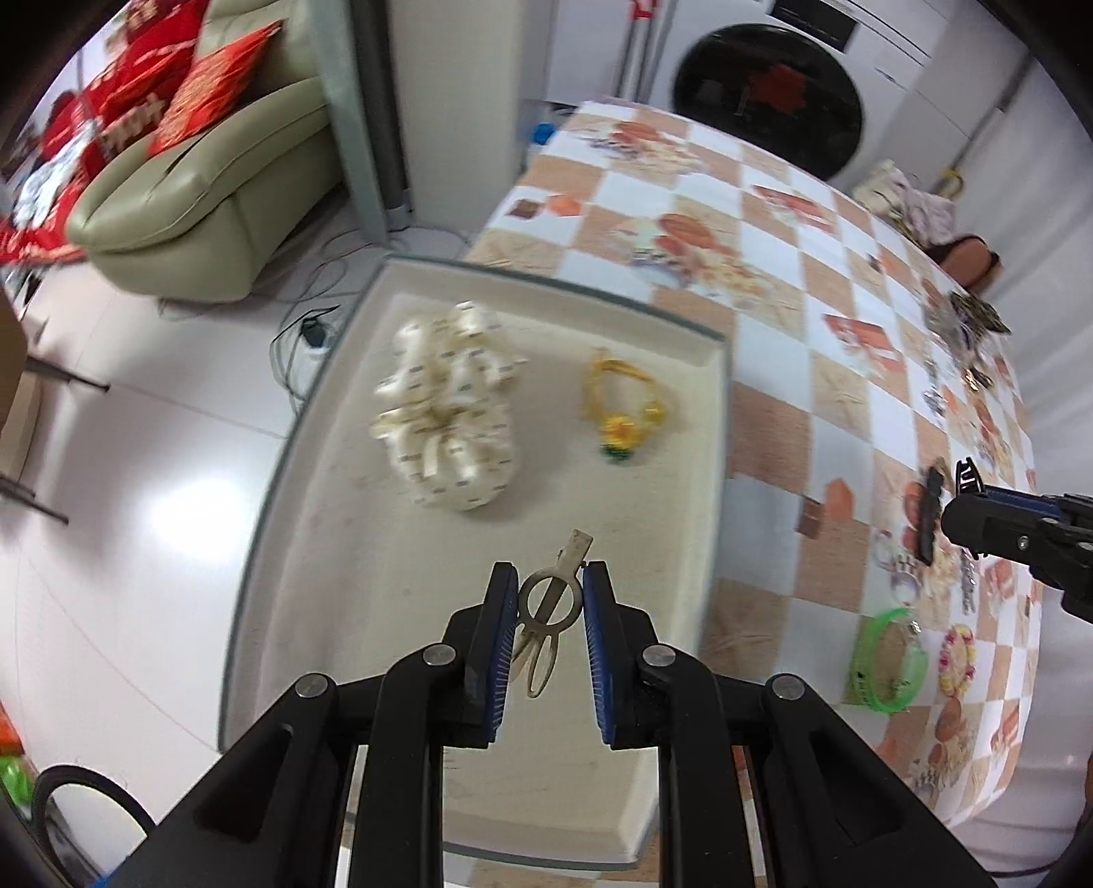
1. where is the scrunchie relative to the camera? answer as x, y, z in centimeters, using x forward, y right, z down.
(19.3, -5.0, -1.7)
